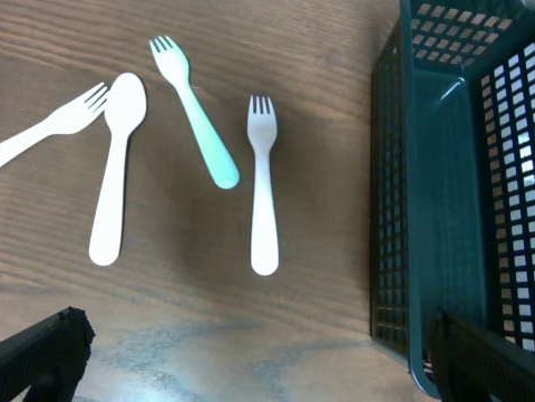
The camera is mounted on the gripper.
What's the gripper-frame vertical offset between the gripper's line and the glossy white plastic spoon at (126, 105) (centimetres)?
Moving 1.0 cm up aligns it.
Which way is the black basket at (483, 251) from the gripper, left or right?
I'd say right.
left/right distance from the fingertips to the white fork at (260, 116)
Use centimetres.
Something like 0.5 cm to the right.
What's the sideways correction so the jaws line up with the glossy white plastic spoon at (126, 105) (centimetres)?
Estimate: 11.0 cm to the left.
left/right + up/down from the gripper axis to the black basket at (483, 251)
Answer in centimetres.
Move 20.0 cm to the right and 10.6 cm down.
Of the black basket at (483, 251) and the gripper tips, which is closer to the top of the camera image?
The black basket at (483, 251) is closer to the top edge than the gripper tips.
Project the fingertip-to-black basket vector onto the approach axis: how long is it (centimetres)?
Around 19.3 cm forward.
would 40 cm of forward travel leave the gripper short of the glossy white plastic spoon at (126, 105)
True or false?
False.
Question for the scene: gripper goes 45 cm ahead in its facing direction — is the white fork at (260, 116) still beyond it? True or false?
False.
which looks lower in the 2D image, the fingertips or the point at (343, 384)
In the 2D image, the point at (343, 384) appears lower than the fingertips.
